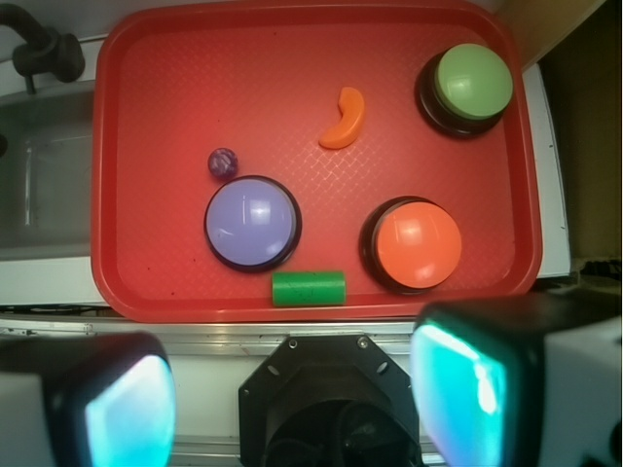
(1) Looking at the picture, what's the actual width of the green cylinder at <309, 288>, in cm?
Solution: 2.9 centimetres
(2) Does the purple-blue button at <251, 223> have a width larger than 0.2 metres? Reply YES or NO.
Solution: NO
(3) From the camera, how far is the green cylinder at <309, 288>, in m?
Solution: 0.270 metres
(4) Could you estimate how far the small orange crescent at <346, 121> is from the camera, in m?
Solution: 0.293 metres
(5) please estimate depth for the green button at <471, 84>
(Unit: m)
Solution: 0.275 metres
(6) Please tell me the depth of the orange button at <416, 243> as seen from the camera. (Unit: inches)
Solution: 10.4 inches
